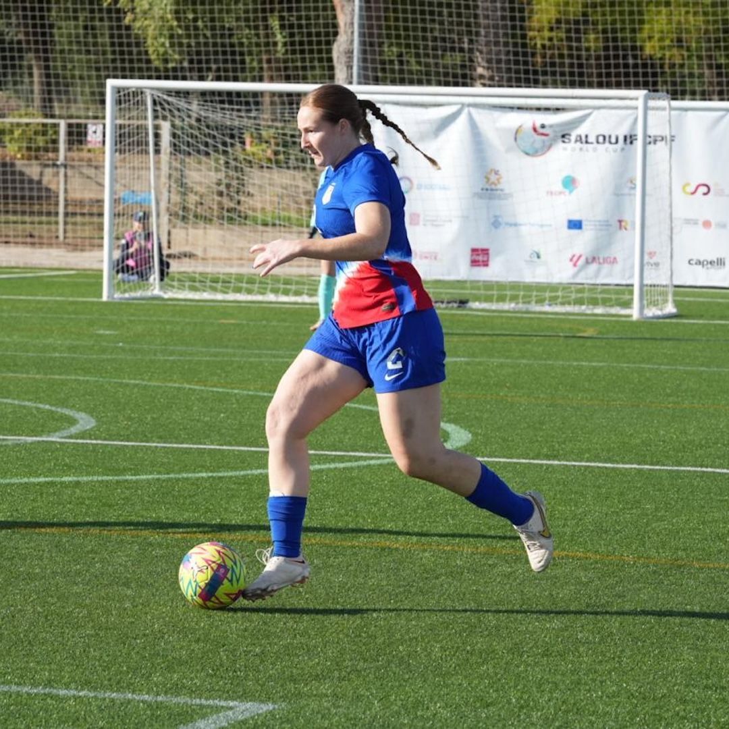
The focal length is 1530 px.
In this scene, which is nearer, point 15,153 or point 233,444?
point 233,444

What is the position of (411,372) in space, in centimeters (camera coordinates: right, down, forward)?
(17, 3, 557)

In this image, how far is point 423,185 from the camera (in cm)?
2158

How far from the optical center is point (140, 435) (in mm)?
9766

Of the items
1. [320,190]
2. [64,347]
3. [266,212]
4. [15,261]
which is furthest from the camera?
[15,261]

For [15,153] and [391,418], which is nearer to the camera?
[391,418]

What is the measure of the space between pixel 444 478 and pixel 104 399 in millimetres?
6038

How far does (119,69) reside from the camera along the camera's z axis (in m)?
50.9

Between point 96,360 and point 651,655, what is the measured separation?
962 cm

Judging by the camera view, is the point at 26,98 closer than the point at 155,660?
No

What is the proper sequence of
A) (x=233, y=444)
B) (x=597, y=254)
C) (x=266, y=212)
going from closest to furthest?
(x=233, y=444) < (x=597, y=254) < (x=266, y=212)

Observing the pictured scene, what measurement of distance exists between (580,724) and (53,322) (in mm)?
14030

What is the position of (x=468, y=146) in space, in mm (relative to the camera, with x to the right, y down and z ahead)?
(1458, -3044, 21391)

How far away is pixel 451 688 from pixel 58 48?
149ft

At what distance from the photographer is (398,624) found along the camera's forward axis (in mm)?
5359

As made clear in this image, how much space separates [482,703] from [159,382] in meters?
8.42

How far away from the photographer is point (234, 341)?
15891 millimetres

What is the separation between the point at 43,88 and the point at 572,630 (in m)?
45.4

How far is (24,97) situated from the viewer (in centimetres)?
5653

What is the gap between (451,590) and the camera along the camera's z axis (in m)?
5.90

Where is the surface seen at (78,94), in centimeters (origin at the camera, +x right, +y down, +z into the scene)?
(-972, -917, 5203)

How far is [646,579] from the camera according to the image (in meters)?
6.12

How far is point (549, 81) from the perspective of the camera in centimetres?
3356
